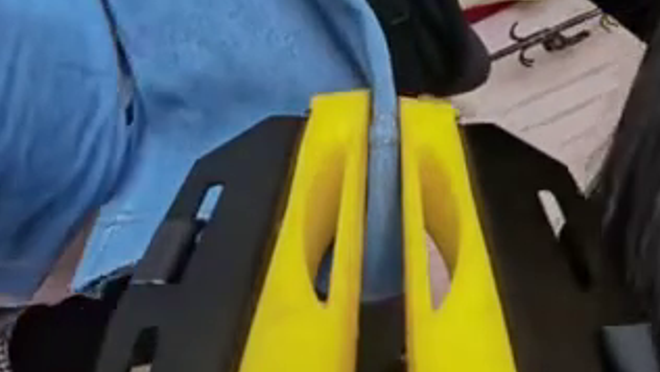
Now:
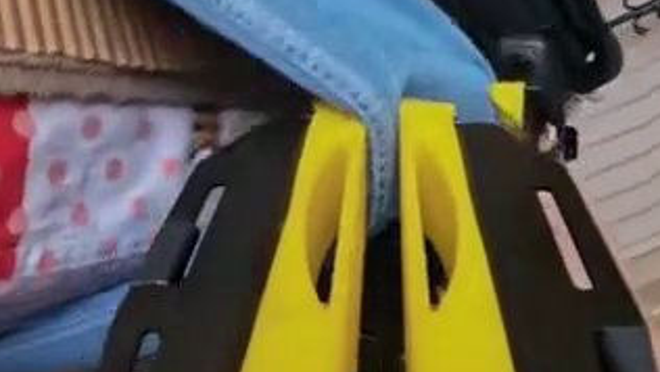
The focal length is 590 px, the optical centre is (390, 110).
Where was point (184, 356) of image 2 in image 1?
on the gripper
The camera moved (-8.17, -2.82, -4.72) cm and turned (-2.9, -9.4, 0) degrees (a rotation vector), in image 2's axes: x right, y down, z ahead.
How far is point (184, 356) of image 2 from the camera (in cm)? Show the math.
Match in image 1: it moves with the camera, so can't triangulate
Depth ≈ 7.1 cm
